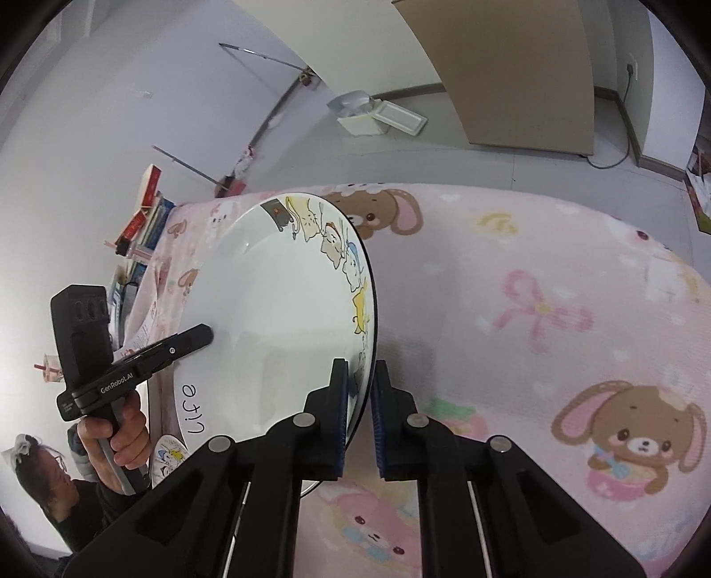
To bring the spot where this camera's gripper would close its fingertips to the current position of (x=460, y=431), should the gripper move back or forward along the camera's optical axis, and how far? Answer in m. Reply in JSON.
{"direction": "back", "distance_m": 0.029}

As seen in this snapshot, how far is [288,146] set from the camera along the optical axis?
1.841 m

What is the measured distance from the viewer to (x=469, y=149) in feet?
3.165

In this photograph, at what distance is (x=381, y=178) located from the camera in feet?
3.886

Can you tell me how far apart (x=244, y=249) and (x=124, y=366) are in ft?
0.447

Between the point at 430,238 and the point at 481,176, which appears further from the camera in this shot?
the point at 481,176

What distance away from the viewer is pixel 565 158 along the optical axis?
2.323ft

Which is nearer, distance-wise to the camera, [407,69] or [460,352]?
[460,352]

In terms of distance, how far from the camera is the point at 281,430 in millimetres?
70

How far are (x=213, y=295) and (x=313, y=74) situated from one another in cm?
321.4

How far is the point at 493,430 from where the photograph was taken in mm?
92

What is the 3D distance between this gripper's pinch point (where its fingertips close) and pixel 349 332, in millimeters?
22

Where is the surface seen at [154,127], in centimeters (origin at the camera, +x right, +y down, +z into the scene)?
(-170.4, -144.4, 151.8)

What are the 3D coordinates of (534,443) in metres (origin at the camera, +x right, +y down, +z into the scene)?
(0.073, 0.059, 0.080)

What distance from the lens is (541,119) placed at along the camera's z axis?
61.1 cm

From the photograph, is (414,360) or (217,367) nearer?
(414,360)

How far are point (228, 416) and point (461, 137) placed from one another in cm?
129.5

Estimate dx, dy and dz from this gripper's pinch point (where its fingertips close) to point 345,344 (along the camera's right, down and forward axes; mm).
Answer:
(-5, -12, 11)

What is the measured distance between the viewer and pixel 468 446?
0.069 metres

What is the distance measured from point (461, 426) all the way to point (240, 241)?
0.204m

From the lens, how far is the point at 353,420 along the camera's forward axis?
0.096 m

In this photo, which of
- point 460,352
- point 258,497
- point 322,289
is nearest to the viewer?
point 258,497

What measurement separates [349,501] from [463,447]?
3.33 inches

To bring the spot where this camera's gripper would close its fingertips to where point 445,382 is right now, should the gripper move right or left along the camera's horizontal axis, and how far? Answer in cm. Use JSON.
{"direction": "right", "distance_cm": 3.9}

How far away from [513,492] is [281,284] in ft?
0.581

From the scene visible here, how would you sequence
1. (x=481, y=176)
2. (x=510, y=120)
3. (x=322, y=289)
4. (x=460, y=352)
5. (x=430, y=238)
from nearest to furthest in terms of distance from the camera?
(x=460, y=352) → (x=430, y=238) → (x=322, y=289) → (x=510, y=120) → (x=481, y=176)

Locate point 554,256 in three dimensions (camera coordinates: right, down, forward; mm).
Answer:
(90, -18, 97)
